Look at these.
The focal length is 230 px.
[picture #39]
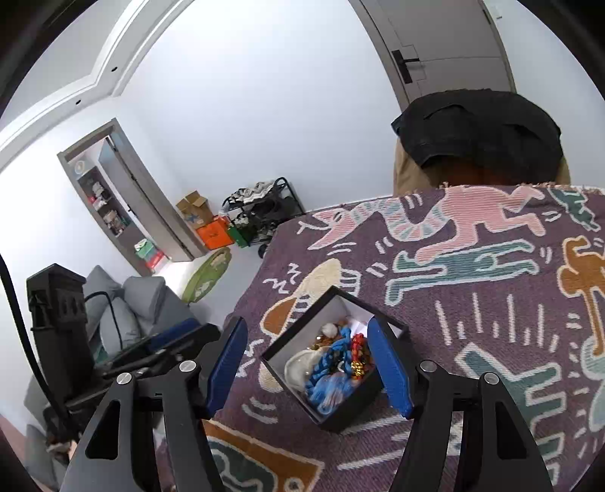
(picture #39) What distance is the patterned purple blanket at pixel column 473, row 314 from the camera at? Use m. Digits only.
0.21
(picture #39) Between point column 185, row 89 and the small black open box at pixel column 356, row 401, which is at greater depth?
point column 185, row 89
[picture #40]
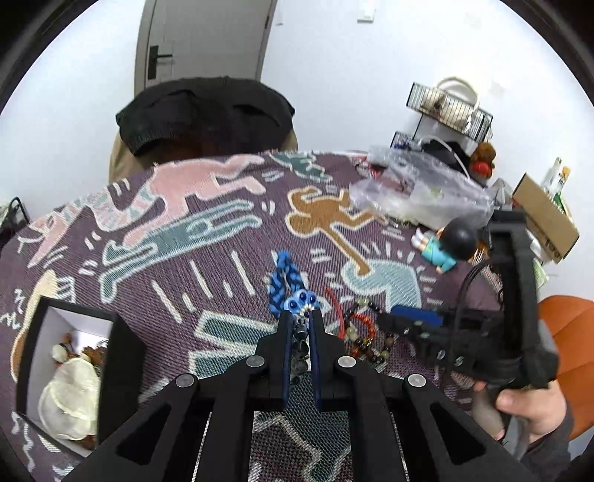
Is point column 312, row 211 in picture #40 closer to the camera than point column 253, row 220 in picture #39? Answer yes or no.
Yes.
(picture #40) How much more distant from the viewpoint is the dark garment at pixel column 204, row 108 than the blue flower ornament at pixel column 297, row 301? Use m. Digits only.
0.24
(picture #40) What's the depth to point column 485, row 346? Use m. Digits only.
0.11
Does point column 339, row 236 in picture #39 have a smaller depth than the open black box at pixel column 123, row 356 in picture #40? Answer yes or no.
No.
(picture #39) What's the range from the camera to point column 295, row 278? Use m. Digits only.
0.39
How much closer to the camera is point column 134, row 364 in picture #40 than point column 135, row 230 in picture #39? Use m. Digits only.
2.80
